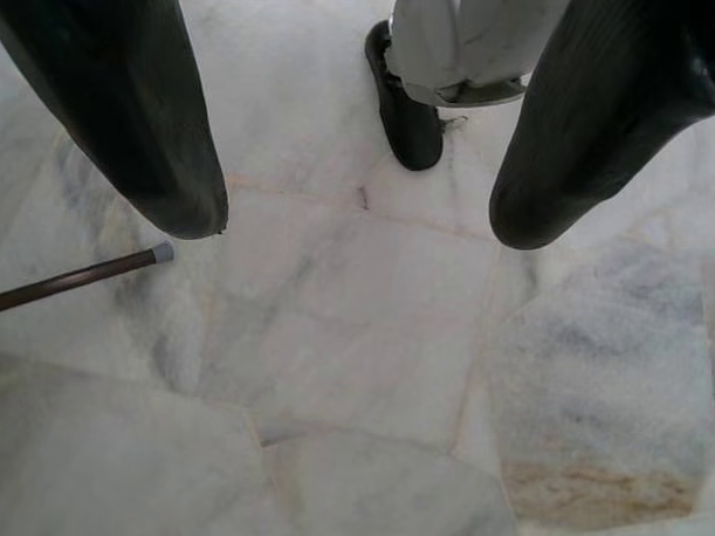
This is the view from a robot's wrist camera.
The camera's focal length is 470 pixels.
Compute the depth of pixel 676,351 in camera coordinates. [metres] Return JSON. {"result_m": 0.691}
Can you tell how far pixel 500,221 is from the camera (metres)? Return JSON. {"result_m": 0.108}
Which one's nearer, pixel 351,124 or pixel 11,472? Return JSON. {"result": "pixel 351,124"}
